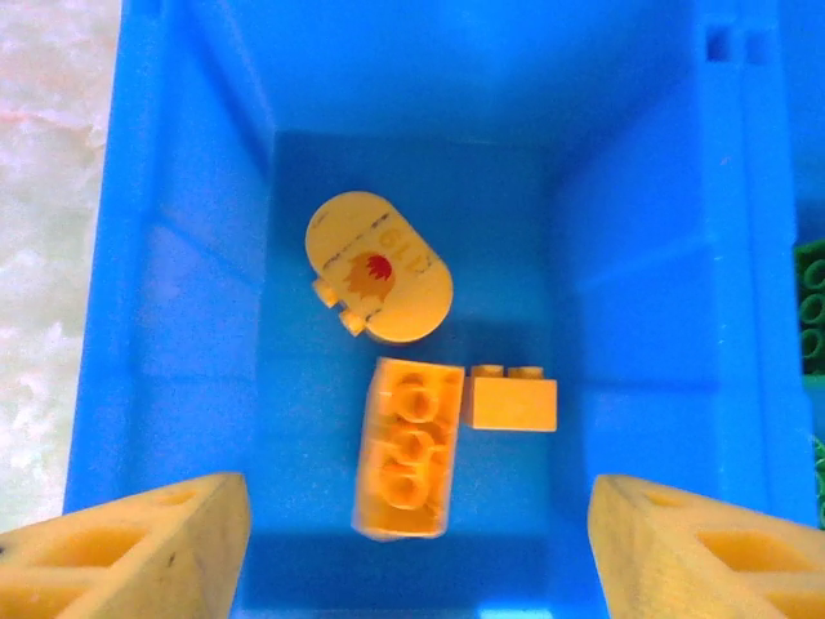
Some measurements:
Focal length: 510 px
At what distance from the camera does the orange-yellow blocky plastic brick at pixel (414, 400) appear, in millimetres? 181 millimetres.
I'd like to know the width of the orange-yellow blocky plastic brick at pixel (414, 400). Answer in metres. 0.033 metres.
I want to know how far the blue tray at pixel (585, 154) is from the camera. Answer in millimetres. 198 millimetres.
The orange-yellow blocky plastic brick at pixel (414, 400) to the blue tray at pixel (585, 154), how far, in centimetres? 11.7 centimetres.
